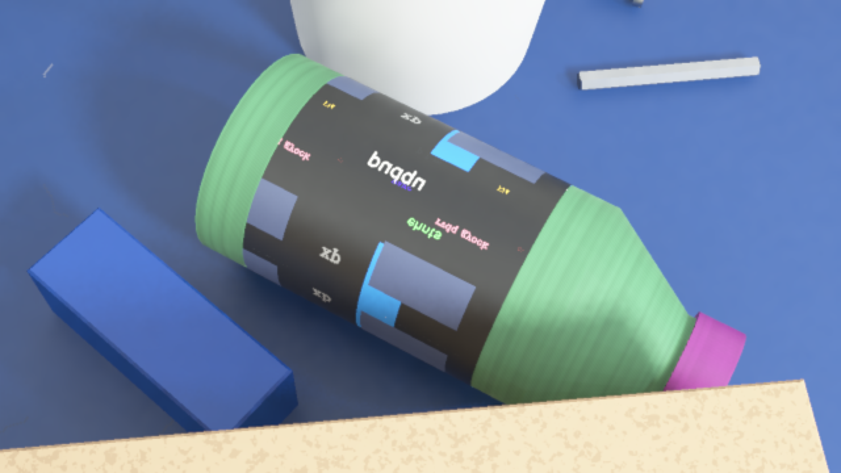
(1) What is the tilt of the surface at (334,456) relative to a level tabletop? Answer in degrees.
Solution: 0
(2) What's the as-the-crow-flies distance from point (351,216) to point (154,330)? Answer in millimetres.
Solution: 62
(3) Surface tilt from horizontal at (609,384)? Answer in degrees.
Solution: 69
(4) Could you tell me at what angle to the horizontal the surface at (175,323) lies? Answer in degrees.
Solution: 0
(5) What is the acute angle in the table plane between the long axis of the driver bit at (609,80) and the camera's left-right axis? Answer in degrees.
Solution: 7
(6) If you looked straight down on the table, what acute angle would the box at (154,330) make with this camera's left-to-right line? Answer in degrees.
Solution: 40
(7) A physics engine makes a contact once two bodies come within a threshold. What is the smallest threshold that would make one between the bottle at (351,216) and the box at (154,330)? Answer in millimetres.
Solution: 11
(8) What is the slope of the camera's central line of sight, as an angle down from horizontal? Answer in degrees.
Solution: 63
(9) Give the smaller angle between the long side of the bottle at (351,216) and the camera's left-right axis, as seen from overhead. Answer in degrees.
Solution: 28
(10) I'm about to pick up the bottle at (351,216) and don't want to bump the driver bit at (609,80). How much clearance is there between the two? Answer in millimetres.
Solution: 60
